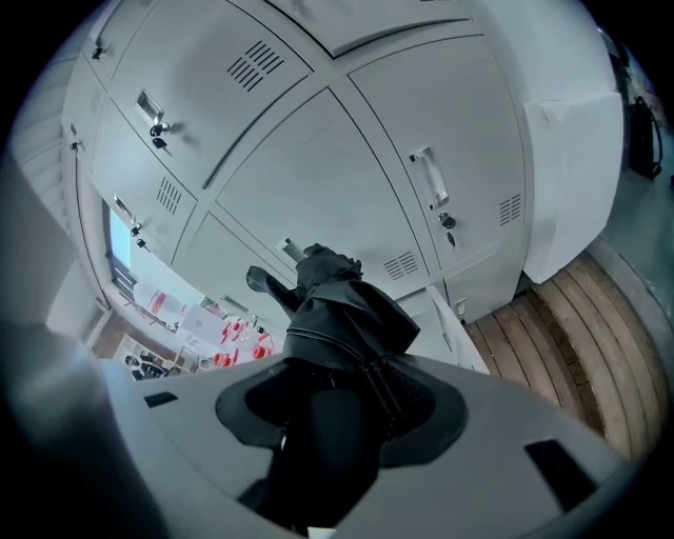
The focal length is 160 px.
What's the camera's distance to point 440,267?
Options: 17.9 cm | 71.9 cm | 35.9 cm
35.9 cm

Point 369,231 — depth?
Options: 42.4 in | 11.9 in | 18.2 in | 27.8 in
11.9 in

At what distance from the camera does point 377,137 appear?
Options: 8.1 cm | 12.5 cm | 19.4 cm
19.4 cm

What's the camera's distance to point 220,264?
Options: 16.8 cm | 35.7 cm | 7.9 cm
35.7 cm

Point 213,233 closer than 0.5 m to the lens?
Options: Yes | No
Yes

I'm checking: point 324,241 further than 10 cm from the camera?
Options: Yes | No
Yes

